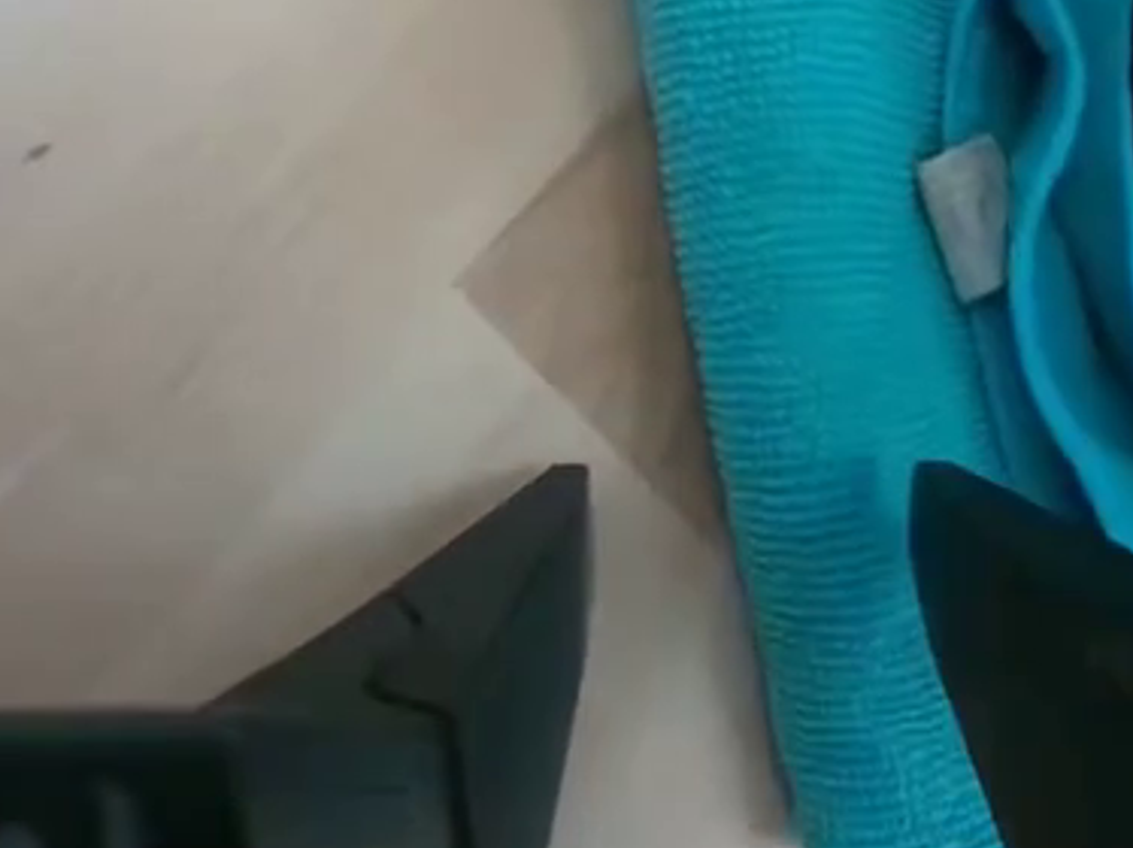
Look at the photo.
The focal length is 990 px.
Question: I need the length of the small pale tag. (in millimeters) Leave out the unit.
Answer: 19

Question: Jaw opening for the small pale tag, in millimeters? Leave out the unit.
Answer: 11

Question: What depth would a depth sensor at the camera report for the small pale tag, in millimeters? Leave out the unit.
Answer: 128

